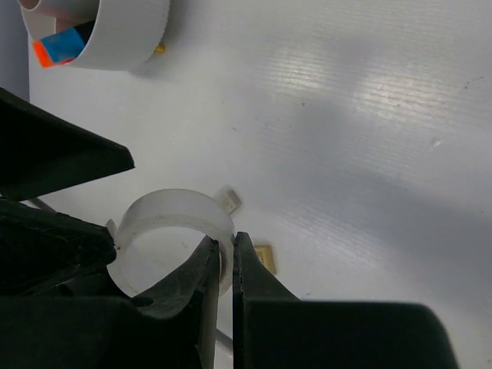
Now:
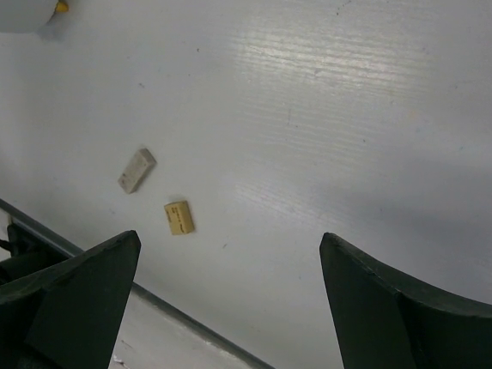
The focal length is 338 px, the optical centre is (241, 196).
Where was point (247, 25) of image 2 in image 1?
[362, 87]
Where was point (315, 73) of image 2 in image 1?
[433, 141]
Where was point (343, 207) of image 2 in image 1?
[450, 274]
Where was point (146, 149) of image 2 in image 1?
[232, 191]
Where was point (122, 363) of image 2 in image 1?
out of view
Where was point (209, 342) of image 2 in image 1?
out of view
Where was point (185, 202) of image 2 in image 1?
[269, 247]
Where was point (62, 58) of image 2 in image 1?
[151, 95]
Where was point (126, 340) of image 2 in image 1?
out of view
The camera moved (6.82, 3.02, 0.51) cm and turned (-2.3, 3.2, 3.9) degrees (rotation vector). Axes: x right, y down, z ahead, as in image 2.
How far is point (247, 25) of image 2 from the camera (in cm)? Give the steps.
In image 1: (362, 87)
Lens distortion: small
With the camera's turn undone = (362, 87) rotated by (2.3, -3.2, -3.9) degrees = (335, 67)
Shift in x = 335 - 247 = 88 px
Pixels from centre = 335 - 241 = 94 px
Depth = (focal length × move right - pixels from centre × move ahead) / shift = (338 × 6.82 - 94 × 0.51) / 88 = (2305.16 - 47.94) / 88 = 2257.22 / 88 = 25.7 cm
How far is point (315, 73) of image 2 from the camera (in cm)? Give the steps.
In image 1: (433, 141)
Lens distortion: small
With the camera's turn undone = (433, 141) rotated by (2.3, -3.2, -3.9) degrees = (406, 117)
Shift in x = 406 - 315 = 91 px
Pixels from centre = 406 - 241 = 165 px
Depth = (focal length × move right - pixels from centre × move ahead) / shift = (338 × 6.82 - 165 × 0.51) / 91 = (2305.16 - 84.15) / 91 = 2221.01 / 91 = 24.4 cm
